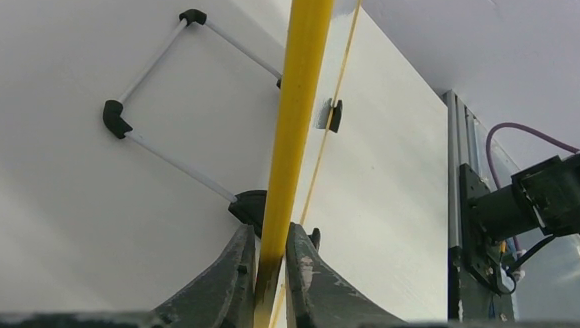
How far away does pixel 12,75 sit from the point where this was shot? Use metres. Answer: 0.238 metres.
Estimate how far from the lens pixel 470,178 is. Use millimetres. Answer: 620 millimetres.
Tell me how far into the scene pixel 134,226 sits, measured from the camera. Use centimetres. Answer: 24.6 centimetres.
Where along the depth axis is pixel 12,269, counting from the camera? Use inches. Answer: 7.6 inches.
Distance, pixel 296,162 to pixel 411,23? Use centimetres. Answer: 73.6 centimetres.
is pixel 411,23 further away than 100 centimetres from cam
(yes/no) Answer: No.
